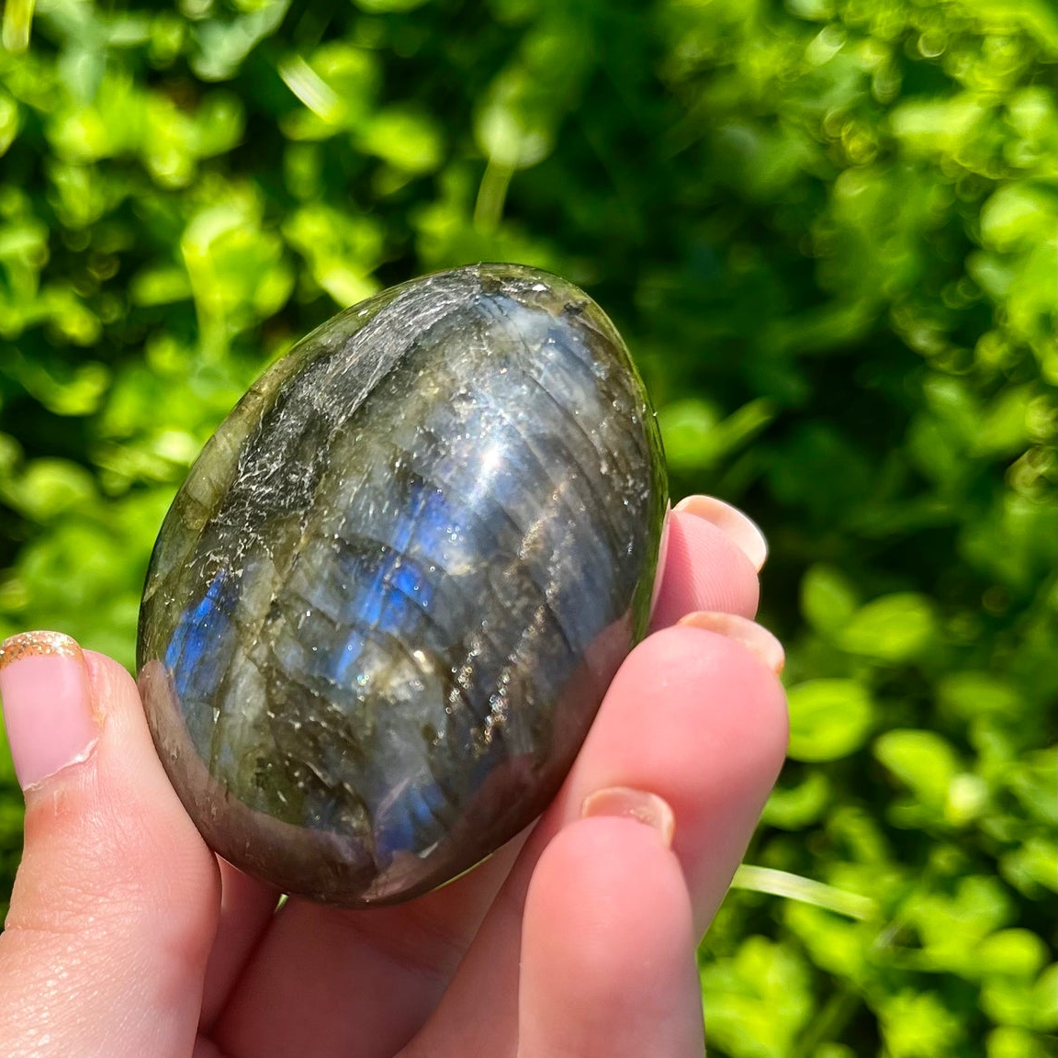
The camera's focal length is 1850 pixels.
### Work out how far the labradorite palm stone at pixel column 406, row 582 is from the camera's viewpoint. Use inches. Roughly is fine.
roughly 6 inches

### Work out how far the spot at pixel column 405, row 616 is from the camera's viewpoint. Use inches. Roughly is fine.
roughly 6 inches

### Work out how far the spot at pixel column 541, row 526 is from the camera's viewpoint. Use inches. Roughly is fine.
roughly 7 inches

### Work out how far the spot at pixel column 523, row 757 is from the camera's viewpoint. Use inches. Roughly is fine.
roughly 7 inches

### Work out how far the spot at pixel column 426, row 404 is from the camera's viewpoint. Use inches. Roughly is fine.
roughly 7 inches

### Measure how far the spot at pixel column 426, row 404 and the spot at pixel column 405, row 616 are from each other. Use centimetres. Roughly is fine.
roughly 2 centimetres

